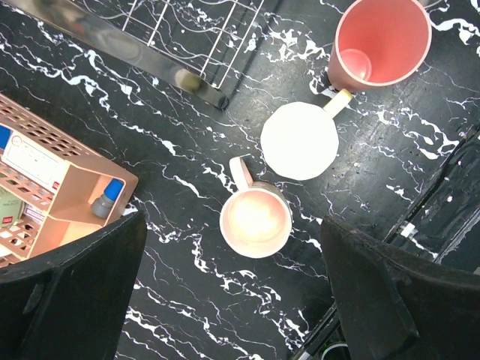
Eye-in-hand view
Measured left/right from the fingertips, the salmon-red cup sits 16.9 centimetres right.
